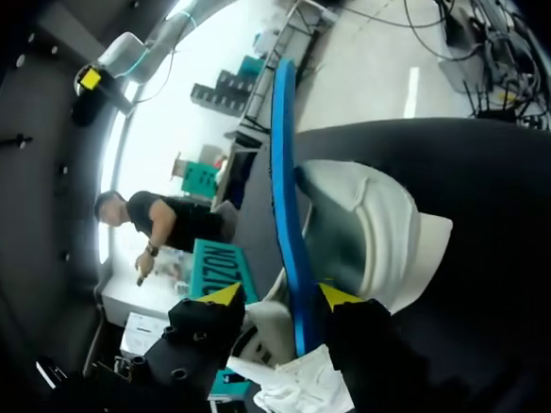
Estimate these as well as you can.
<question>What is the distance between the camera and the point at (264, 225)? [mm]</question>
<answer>511 millimetres</answer>
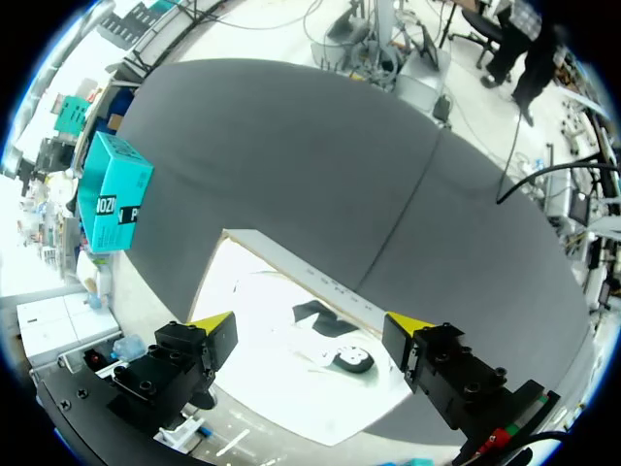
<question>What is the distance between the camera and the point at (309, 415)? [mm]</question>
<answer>257 millimetres</answer>
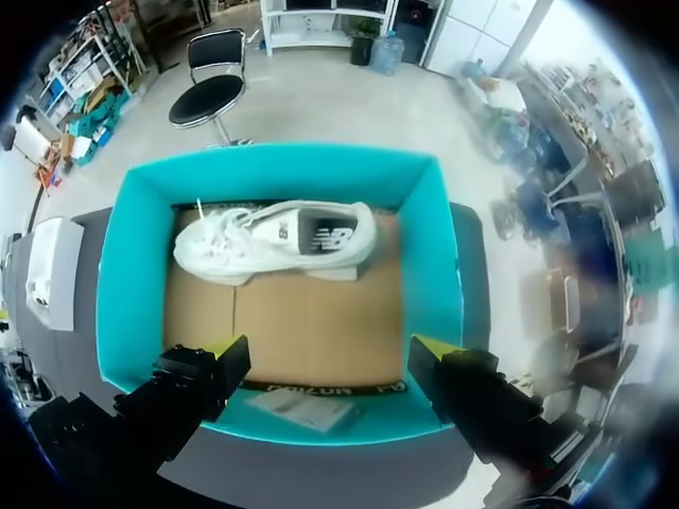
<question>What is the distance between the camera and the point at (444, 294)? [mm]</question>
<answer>205 millimetres</answer>
